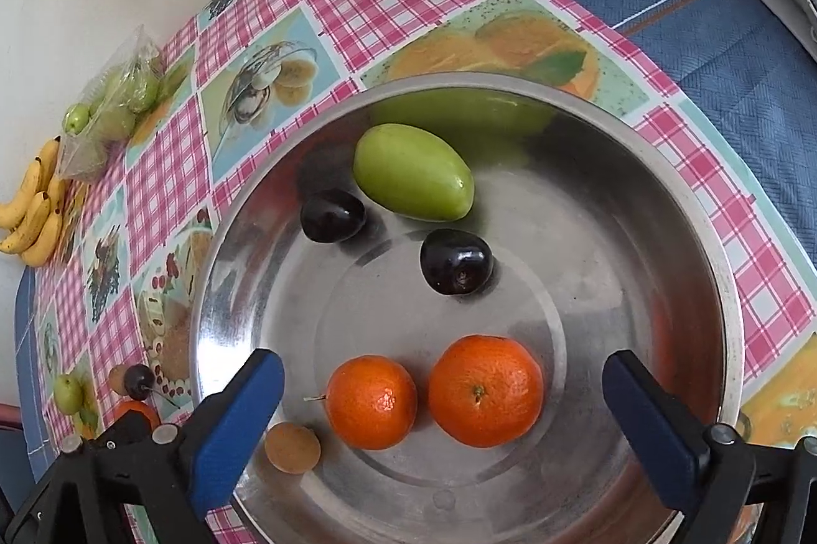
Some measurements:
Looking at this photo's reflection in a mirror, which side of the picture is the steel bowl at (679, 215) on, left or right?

Left.

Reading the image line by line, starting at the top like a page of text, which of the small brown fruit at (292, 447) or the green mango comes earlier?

The green mango.

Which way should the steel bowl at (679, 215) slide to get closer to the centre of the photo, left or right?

Left.

